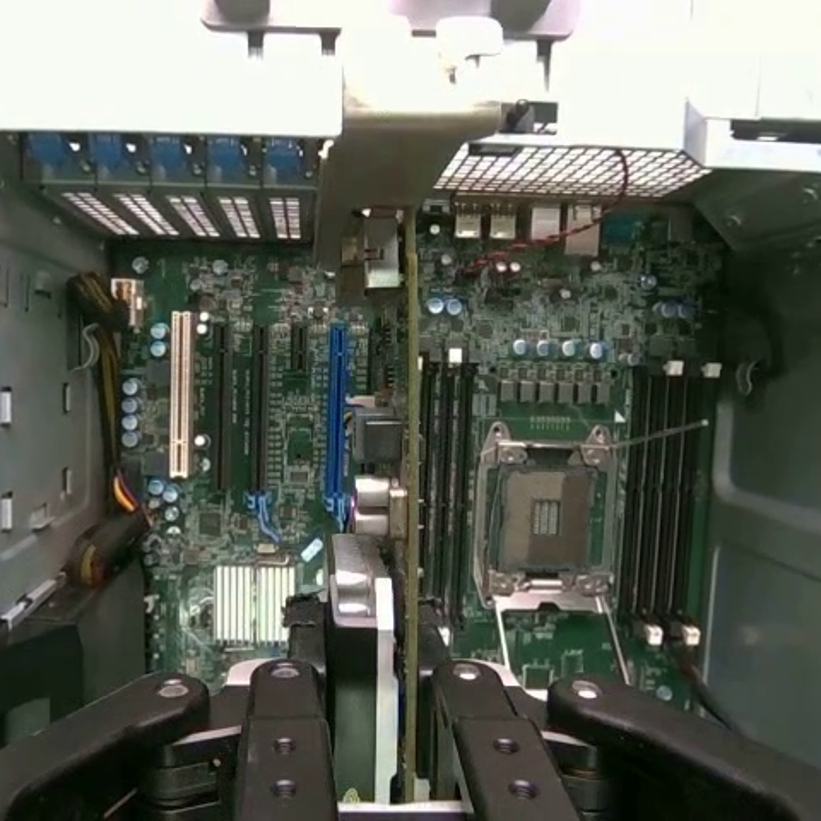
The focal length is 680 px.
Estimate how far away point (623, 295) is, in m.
0.361
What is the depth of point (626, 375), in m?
0.364
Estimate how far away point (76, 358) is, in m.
0.310
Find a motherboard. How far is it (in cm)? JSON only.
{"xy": [568, 351], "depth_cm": 35.7}
